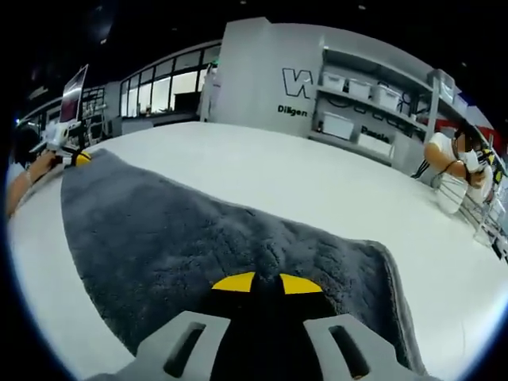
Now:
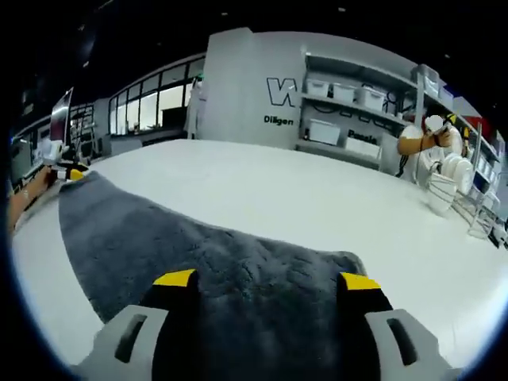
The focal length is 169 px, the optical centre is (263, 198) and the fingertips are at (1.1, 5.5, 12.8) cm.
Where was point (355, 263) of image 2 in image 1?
[382, 253]
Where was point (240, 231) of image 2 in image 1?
[262, 210]
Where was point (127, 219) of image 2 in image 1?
[133, 193]
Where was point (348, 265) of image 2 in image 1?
[376, 255]
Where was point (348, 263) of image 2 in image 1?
[375, 253]
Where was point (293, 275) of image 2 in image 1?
[321, 261]
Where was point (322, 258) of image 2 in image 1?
[348, 245]
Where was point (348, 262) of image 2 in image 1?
[374, 252]
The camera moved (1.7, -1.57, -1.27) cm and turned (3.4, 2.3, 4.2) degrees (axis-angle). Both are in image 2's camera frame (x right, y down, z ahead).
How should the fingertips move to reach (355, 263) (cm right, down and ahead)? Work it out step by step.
Same point in image 1: (382, 253)
Lens distortion: too large to triangulate
Depth ≈ 15.7 cm
Right of the camera ≈ 10.1 cm
Down from the camera ≈ 7.2 cm
From the fingertips = (right, down, depth) - fingertips = (10.1, 7.2, 15.7) - (1.1, 5.5, 12.8) = (9.0, 1.7, 2.9) cm
Between the fingers? no
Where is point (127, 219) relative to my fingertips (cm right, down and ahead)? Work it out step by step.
Same point in image 1: (133, 193)
Lens distortion: too large to triangulate
Depth ≈ 19.4 cm
Right of the camera ≈ -20.9 cm
Down from the camera ≈ 3.2 cm
From the fingertips = (right, down, depth) - fingertips = (-20.9, 3.2, 19.4) - (1.1, 5.5, 12.8) = (-22.0, -2.3, 6.6) cm
Between the fingers? no
